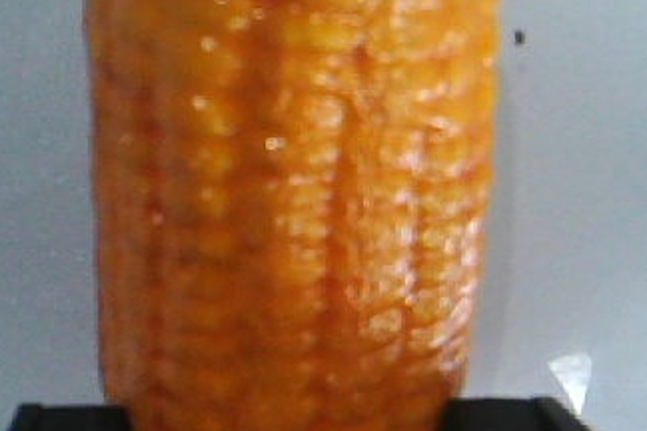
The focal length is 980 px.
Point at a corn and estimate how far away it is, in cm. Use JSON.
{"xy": [298, 154], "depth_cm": 8.8}
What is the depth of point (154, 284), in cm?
9.7
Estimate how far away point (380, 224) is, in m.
0.093
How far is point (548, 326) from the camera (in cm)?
14.0
